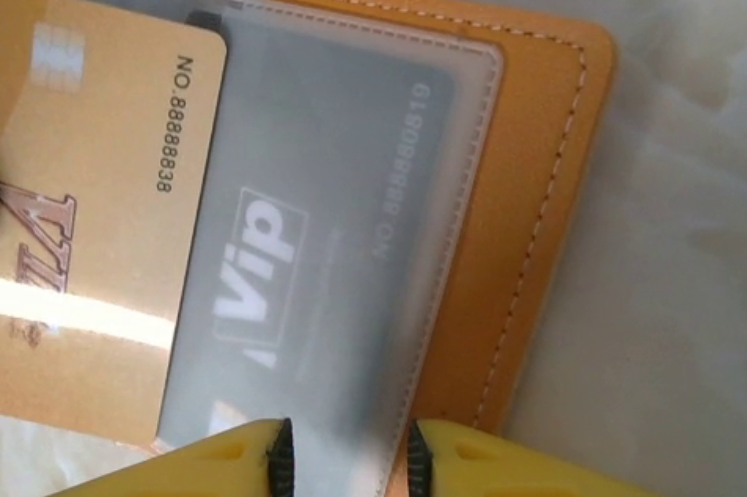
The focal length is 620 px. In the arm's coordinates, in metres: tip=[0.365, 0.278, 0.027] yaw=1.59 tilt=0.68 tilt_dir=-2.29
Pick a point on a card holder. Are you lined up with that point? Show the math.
Card holder: pixel (559, 58)
Spot straight below the gripper: (382, 429)
Gap right in the picture ≈ 0.029 m
Gap up in the picture ≈ 0.057 m
Picture right, in the arm's axes = (cos(yaw), sin(yaw)) = (cos(1.59), sin(1.59)) = (-0.019, 1.000)
Picture up, in the arm's axes = (-sin(yaw), cos(yaw)) = (-1.000, -0.019)
Move = gap right × picture right + gap up × picture up = 0.029 × (-0.019, 1.000) + 0.057 × (-1.000, -0.019) = (-0.058, 0.028) m
New position = tip + move = (0.365, 0.278) + (-0.058, 0.028) = (0.307, 0.306) m
Distance to move = √((-0.058)² + 0.028²) = 0.064 m
Lined up (within 0.02 m)? 0.064 ≥ 0.02, so no
